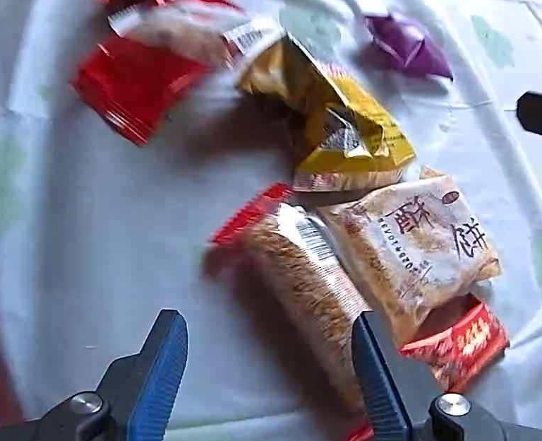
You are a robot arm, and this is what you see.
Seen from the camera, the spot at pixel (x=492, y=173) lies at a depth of 25.6 centimeters.
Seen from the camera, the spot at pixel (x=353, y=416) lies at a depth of 17.0 centimeters.
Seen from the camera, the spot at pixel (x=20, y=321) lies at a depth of 16.4 centimeters.
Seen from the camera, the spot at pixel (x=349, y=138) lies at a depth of 19.9 centimeters.
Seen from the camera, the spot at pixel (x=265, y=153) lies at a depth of 22.4 centimeters.
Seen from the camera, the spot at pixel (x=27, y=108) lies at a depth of 21.2 centimeters.
